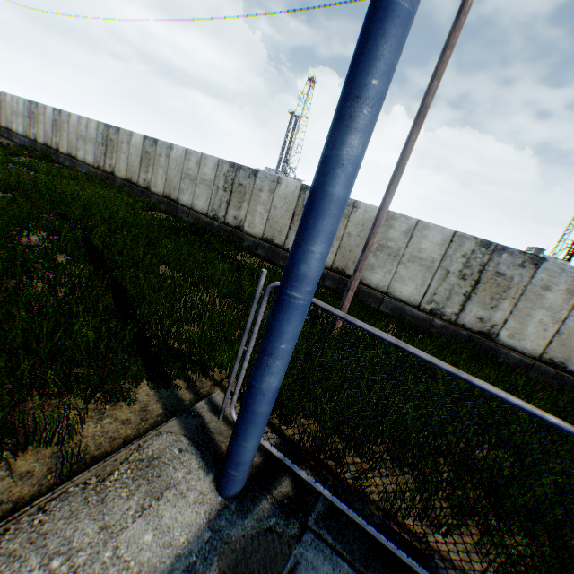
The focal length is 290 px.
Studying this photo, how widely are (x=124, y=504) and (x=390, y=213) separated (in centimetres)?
1057

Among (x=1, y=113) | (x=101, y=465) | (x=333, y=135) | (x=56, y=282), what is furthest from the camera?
(x=1, y=113)

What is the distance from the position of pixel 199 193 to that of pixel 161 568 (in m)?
15.1

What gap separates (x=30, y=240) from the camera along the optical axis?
307 inches

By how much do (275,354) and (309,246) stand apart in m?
0.98

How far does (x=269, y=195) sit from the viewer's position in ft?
42.5

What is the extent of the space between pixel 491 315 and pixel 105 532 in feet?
35.4

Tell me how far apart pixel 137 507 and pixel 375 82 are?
13.2ft

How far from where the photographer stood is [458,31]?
215 inches

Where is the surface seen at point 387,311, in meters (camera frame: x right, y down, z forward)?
(3.82, 0.94, 10.95)

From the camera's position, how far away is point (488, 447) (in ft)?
16.8

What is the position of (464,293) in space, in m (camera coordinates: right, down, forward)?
(5.96, 0.23, 9.66)

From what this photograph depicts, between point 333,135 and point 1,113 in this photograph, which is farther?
point 1,113

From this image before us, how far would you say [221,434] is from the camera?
3730 millimetres

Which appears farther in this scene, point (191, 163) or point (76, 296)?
point (191, 163)

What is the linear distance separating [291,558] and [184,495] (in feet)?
3.92

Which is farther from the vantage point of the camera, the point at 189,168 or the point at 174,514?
the point at 189,168

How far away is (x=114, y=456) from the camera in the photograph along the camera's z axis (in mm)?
3062

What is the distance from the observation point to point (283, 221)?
41.9 feet

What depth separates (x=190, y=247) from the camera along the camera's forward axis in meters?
10.9

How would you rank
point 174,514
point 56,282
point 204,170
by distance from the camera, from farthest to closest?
point 204,170 → point 56,282 → point 174,514

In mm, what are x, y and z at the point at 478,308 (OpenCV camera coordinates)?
(6338, 698, 9500)

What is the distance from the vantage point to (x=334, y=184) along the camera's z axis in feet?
6.67
